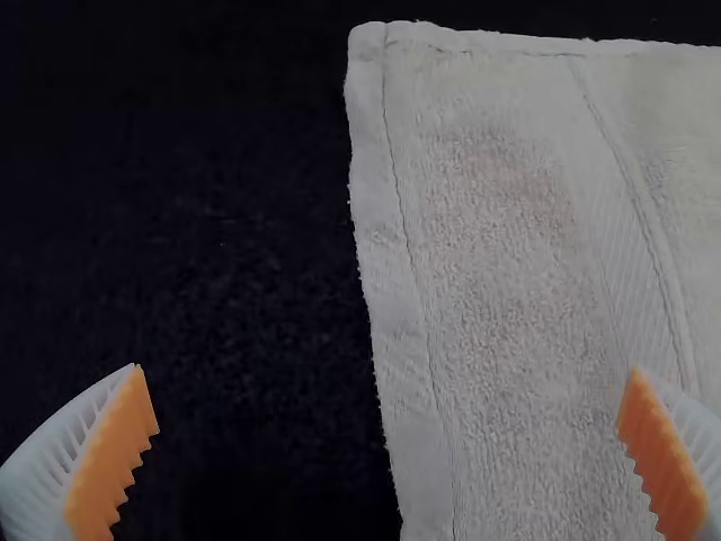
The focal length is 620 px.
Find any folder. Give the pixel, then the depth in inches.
I don't see any folder in this image.
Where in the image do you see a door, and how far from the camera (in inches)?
I can't find the door in this picture.
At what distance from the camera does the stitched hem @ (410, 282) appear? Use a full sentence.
From the lens, the stitched hem @ (410, 282) is about 6.4 inches away.
